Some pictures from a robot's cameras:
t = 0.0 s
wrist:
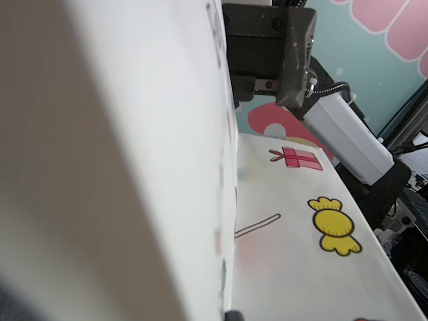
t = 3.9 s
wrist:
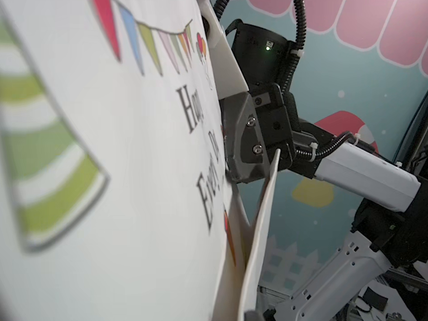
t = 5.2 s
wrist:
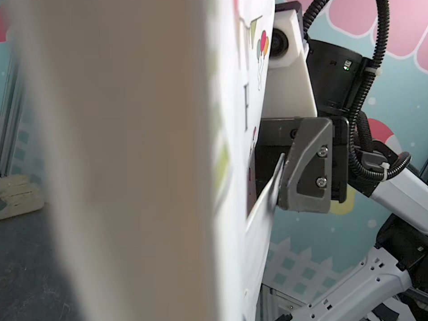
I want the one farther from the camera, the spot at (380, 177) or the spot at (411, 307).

the spot at (411, 307)

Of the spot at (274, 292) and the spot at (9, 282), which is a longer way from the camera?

the spot at (274, 292)

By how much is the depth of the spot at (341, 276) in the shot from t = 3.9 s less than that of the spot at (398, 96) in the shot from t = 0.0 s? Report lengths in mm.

231mm

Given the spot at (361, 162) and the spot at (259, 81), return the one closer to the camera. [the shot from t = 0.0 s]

the spot at (259, 81)

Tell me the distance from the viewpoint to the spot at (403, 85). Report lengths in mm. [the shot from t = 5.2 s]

643mm

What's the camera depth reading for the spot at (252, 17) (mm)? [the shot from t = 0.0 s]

220mm

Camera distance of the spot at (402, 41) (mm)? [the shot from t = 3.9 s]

642mm

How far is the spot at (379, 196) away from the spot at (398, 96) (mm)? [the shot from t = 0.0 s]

365mm

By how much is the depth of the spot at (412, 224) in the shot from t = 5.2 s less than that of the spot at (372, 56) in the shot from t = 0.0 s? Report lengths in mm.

237mm

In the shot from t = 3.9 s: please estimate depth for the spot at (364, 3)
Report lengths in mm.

631mm

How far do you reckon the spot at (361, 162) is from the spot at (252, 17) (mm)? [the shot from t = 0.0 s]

283mm

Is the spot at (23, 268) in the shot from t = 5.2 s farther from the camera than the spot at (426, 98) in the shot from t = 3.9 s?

no

